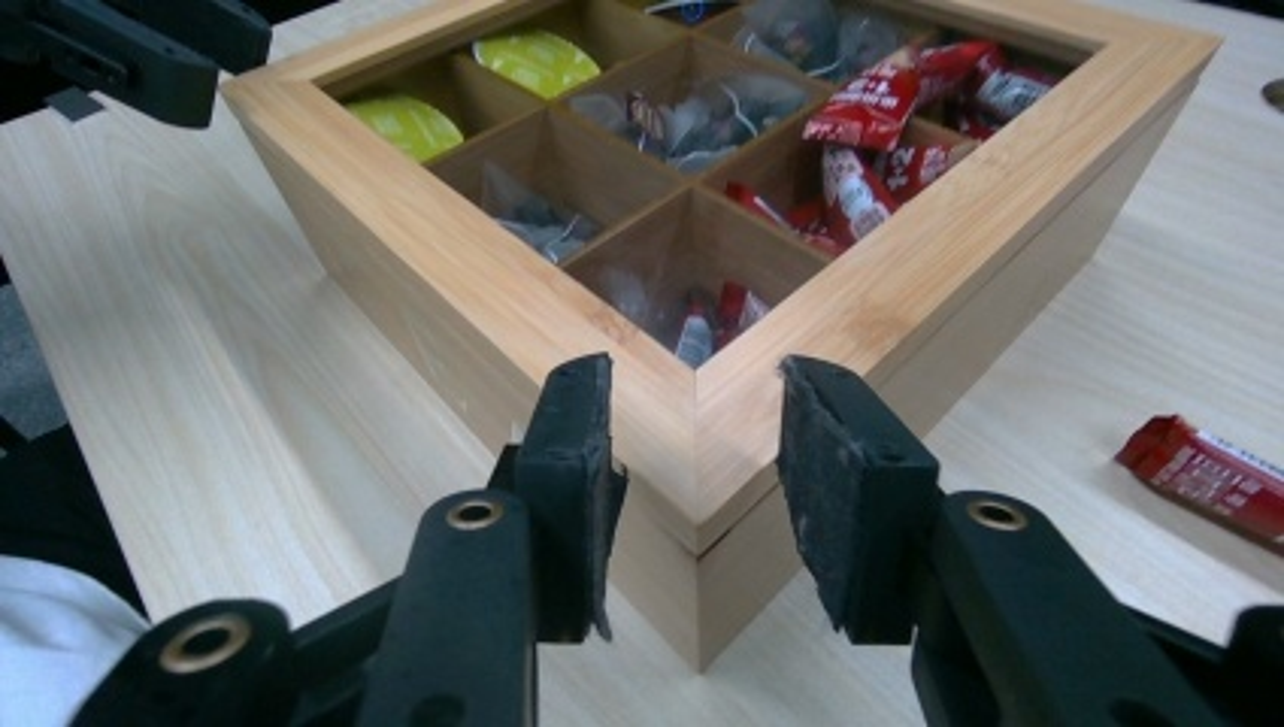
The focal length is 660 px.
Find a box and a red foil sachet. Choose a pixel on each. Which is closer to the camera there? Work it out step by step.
Box: at (906, 310), depth ≈ 13.4 cm
Red foil sachet: at (1218, 480), depth ≈ 17.9 cm
Comparison: 13.4 < 17.9
Closer: box
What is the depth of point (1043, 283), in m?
0.21
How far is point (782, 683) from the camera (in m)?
0.17
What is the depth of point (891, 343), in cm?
12.9
